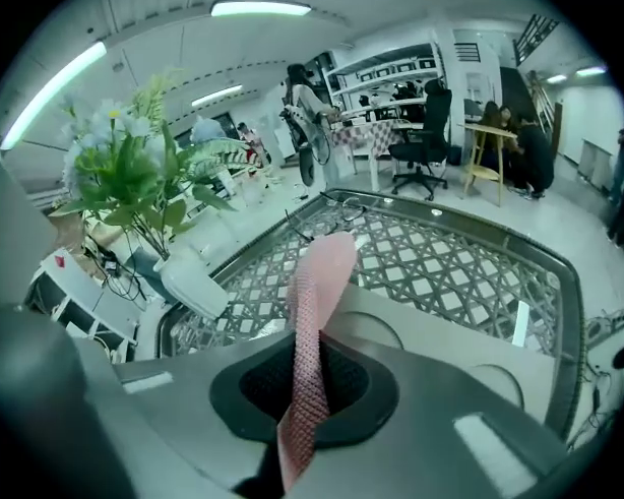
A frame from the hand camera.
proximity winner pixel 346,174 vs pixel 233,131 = Pixel 346,174
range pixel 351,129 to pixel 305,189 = 1.3 meters
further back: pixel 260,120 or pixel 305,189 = Pixel 260,120
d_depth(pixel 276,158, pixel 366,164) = 2.3 meters
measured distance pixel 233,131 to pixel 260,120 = 1.0 meters
